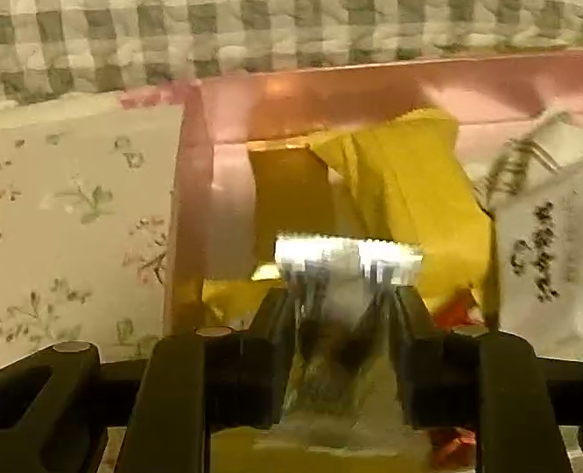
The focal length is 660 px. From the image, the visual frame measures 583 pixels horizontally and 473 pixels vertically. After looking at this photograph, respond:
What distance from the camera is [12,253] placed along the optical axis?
301mm

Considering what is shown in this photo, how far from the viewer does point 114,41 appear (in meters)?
0.354

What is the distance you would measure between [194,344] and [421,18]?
31.1 cm

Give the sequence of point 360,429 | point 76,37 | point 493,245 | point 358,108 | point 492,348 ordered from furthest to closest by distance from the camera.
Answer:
point 76,37 > point 358,108 > point 493,245 > point 360,429 > point 492,348

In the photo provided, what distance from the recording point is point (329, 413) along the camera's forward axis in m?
0.139

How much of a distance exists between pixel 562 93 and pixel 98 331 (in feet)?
0.848

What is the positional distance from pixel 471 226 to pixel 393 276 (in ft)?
0.344

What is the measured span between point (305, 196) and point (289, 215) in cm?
1.3

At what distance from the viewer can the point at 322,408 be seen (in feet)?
0.457

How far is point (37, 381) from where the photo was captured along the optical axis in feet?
0.297

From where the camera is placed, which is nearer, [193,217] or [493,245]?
[493,245]

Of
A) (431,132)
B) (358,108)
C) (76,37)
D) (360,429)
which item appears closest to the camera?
(360,429)

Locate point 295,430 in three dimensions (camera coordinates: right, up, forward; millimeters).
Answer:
(0, -43, 140)

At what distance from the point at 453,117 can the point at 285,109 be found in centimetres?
8.2

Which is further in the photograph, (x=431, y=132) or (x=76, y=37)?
(x=76, y=37)

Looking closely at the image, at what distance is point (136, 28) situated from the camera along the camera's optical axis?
351 millimetres

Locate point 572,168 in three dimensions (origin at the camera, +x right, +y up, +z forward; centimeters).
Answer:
(10.6, 2.4, 23.1)

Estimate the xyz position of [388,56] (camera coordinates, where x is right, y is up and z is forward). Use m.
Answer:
(0.057, 0.107, 0.374)

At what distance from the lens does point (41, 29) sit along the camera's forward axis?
1.129 ft

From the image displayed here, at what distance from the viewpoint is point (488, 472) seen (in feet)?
0.220

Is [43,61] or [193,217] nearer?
[193,217]

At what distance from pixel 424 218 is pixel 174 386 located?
0.173m

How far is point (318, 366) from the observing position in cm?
14.1
